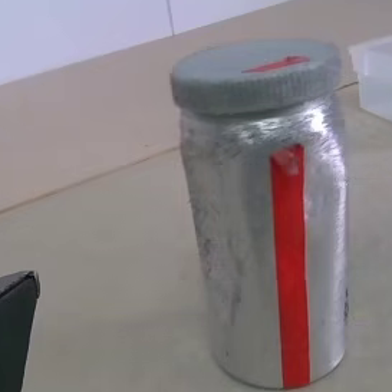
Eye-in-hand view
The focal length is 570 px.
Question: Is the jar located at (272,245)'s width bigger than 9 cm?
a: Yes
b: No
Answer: b: No

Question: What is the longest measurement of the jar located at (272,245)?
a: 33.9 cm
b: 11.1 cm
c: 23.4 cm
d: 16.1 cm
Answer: b: 11.1 cm

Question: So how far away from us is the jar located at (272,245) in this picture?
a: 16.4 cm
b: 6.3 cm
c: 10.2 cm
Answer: a: 16.4 cm

